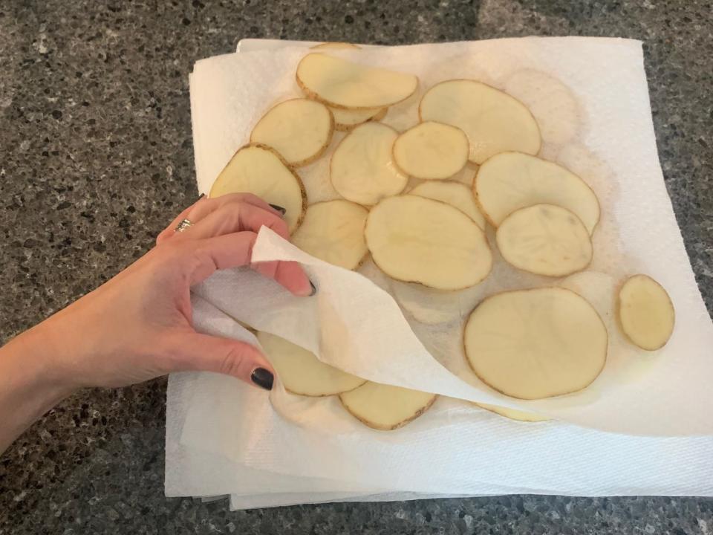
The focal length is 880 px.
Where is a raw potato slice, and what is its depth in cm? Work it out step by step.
Position in the image: (536, 342)
Edges: (463, 339), (606, 345)
Apparent span = √((606 − 463)² + (345 − 339)²) = 143 px
Actual span ≈ 7.9 cm
Depth = focal length × actual span / apparent span = 880 × 7.9 / 143 = 48.6 cm
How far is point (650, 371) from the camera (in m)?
0.49
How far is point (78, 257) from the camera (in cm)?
53.6
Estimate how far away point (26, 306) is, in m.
0.53
